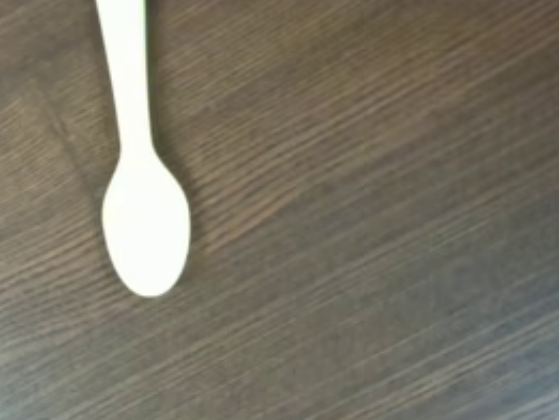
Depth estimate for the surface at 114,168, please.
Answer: 0.276 metres.
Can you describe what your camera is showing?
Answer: A pale plastic-looking spoon lies on a dark brown wood-grain surface, with its handle running out of the top of the view.
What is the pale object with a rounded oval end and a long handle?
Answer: A spoon.
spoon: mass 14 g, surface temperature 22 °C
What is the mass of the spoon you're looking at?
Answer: The spoon's mass is 14 g.
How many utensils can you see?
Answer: Just one.
